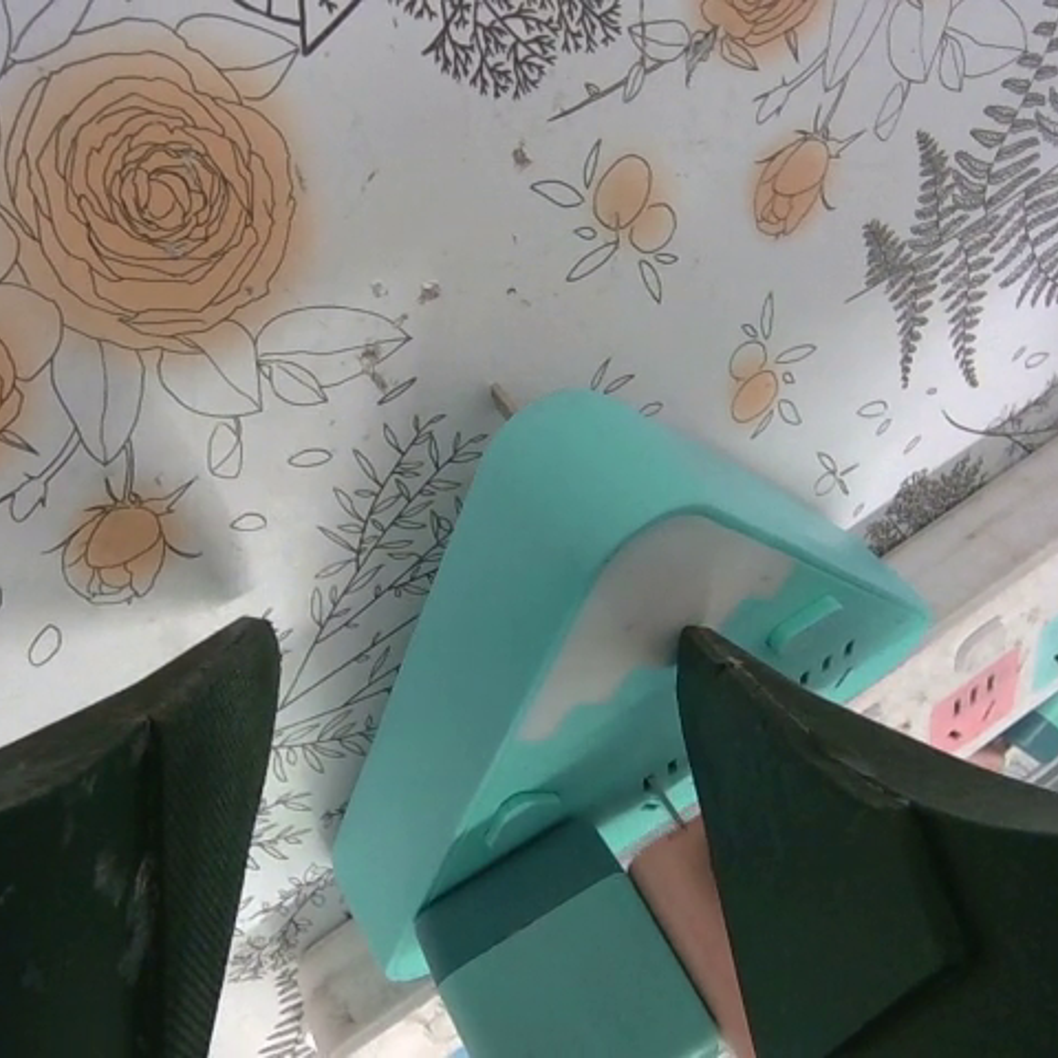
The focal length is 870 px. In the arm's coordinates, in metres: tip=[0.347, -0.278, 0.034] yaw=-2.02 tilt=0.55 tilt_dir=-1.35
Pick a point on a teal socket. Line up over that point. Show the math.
Teal socket: at (585, 549)
Going straight down, the gripper lands at: (472, 639)
Offset right in the picture ≈ 0.008 m
Offset up in the picture ≈ 0.028 m
Picture right, in the arm's axes = (cos(yaw), sin(yaw)) = (cos(-2.02), sin(-2.02)) = (-0.434, -0.901)
Picture up, in the arm's axes = (-sin(yaw), cos(yaw)) = (0.901, -0.434)
Move = offset right · picture right + offset up · picture up = 0.008 · (-0.434, -0.901) + 0.028 · (0.901, -0.434) = (0.022, -0.019) m
New position = tip + move = (0.347, -0.278) + (0.022, -0.019) = (0.369, -0.297) m
Length of the move = √(0.022² + (-0.019)²) = 0.029 m
Lined up before moving (within 0.02 m)? 0.029 ≥ 0.02, so no
